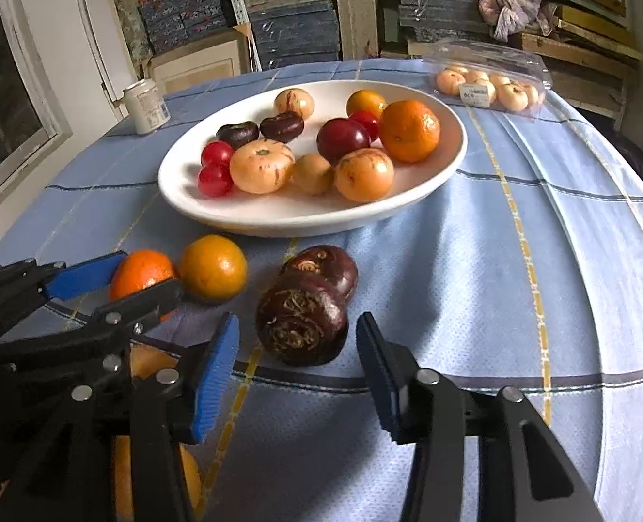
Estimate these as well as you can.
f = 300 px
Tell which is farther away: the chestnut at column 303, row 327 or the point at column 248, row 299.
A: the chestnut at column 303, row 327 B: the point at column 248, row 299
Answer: B
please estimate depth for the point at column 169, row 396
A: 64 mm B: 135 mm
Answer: A
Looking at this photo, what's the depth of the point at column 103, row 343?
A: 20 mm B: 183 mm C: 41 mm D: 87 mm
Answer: D
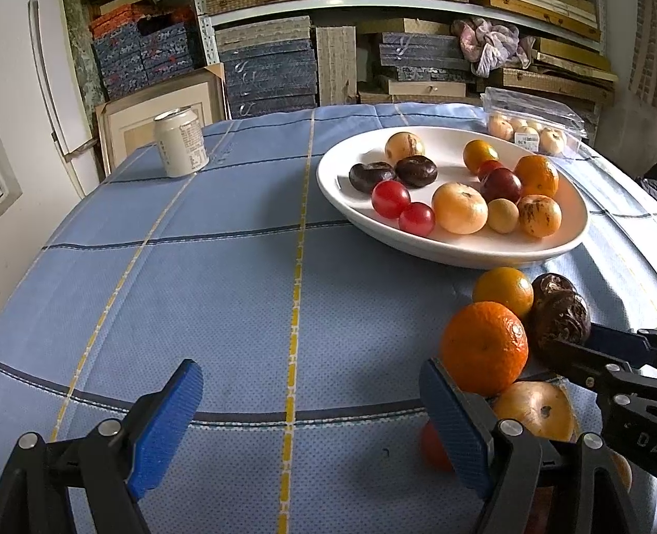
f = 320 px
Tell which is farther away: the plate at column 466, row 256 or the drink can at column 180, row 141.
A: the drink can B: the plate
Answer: A
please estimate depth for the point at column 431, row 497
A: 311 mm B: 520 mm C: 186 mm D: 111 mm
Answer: D
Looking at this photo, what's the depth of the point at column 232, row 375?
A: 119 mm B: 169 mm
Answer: B
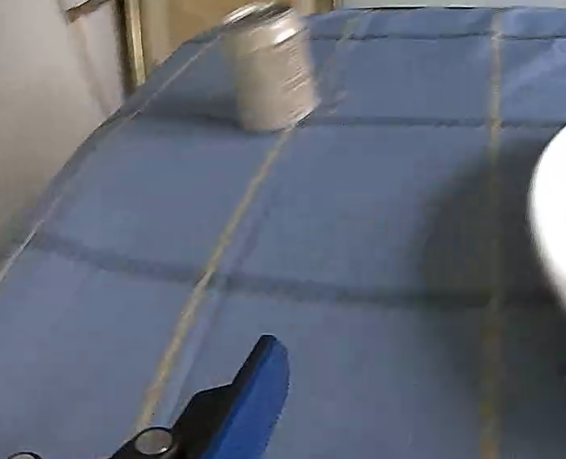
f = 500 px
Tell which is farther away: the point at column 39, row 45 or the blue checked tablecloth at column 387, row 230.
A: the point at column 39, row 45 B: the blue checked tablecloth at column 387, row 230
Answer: A
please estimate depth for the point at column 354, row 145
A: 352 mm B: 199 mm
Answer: A
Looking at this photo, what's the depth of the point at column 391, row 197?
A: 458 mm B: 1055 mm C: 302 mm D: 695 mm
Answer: C
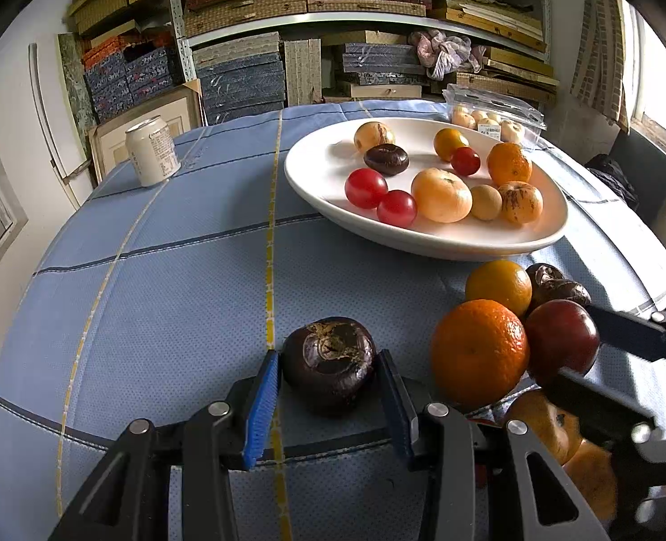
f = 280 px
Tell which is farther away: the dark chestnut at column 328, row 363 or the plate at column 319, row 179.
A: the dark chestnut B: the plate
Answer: B
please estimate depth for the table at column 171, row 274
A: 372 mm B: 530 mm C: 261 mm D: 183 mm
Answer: D
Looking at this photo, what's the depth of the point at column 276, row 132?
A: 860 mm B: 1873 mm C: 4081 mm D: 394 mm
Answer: D
